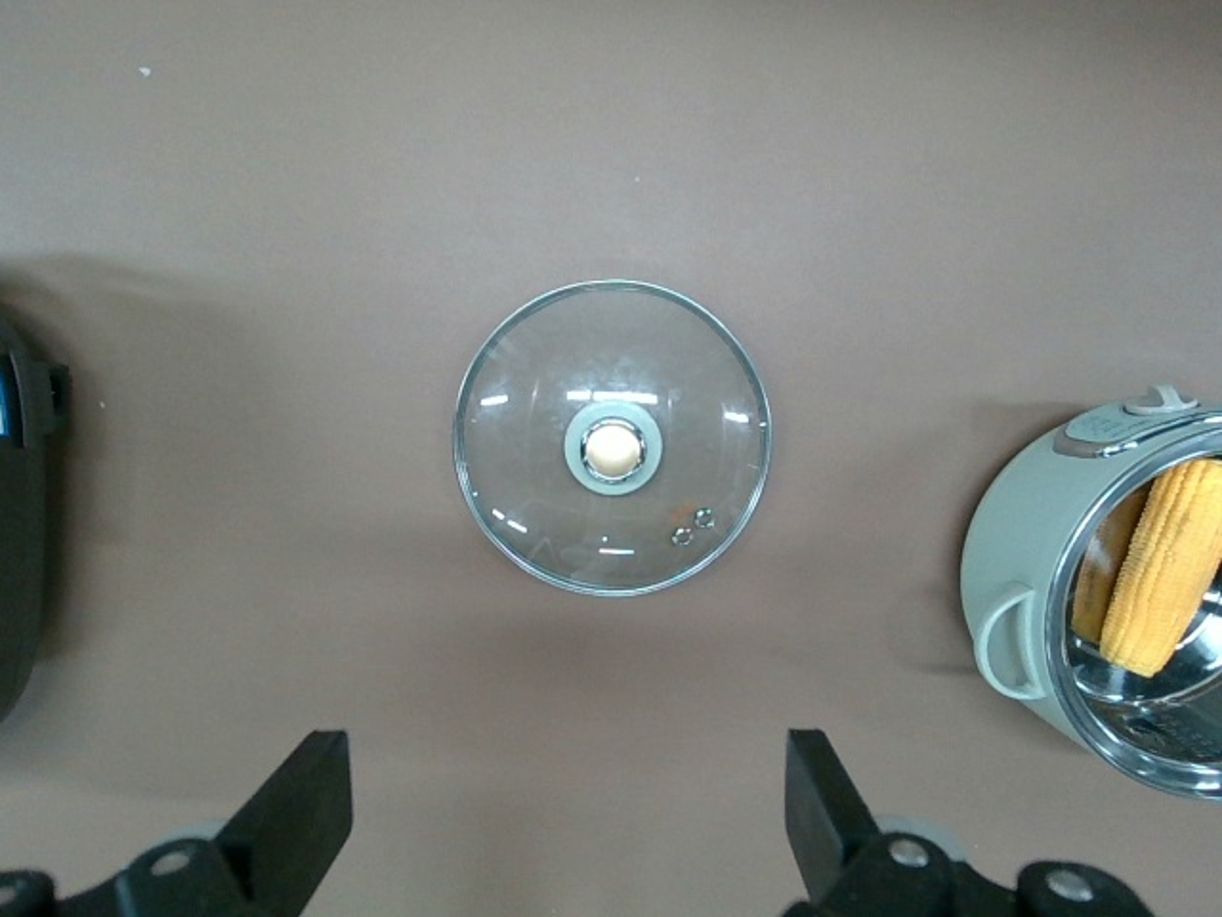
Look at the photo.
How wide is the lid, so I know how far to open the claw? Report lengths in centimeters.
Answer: About 24.0cm, judging by the image.
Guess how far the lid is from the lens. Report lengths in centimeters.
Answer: Its depth is about 52.1cm.
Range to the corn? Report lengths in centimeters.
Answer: It's 52.8cm away.
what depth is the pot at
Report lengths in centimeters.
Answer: The depth is 49.3cm.
